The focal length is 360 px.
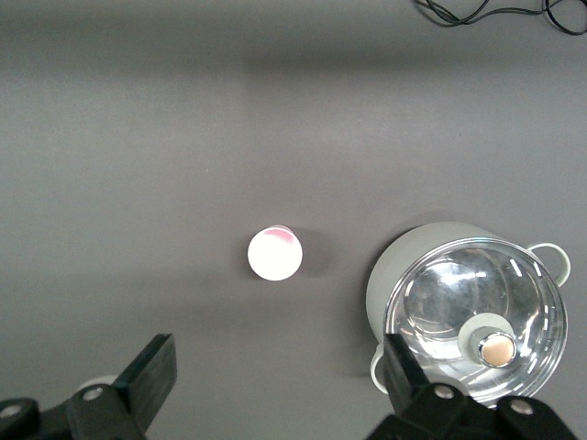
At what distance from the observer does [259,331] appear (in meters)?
0.610

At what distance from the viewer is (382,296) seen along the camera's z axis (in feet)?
1.638

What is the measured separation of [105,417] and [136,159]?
53.3cm

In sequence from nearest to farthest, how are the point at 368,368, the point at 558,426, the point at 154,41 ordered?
the point at 558,426
the point at 154,41
the point at 368,368

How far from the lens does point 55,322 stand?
1.983 ft

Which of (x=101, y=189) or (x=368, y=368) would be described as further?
(x=368, y=368)

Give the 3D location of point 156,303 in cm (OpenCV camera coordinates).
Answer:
(-23.7, 14.0, 60.1)

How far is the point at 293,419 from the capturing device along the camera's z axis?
2.087 feet

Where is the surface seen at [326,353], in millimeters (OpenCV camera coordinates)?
(52, 230, 617)

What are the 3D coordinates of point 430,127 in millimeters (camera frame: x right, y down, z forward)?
(213, -148, 559)

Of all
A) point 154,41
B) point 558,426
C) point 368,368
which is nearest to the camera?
point 558,426

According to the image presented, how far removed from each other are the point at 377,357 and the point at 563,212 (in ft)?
1.304

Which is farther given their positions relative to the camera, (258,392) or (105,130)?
(258,392)

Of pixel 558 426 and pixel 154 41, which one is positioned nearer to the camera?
pixel 558 426

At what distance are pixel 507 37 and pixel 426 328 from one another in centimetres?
47.3

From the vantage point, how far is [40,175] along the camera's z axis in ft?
1.860

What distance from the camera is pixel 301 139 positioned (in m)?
0.561

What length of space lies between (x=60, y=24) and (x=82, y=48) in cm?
4.4

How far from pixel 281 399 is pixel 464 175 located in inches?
19.54

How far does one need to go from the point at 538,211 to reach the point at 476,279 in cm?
16.1

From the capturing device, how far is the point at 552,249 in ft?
1.923

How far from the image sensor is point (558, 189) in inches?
22.63

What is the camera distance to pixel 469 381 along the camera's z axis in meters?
0.505
